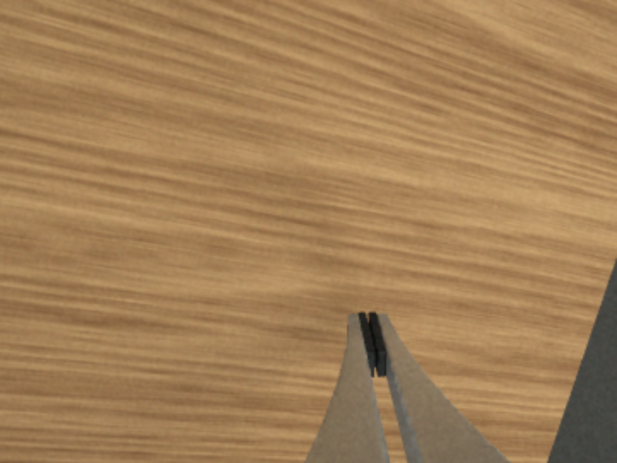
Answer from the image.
**Question:** At what distance from the camera does point (393, 45) appear?
**Answer:** Point (393, 45) sits about 112mm away.

**Question:** How far from the camera would you say point (40, 103) is?
**Answer:** Its depth is about 97mm.

**Question:** hey which is further back, point (542, 252) or point (69, 53)
**Answer:** It's point (542, 252).

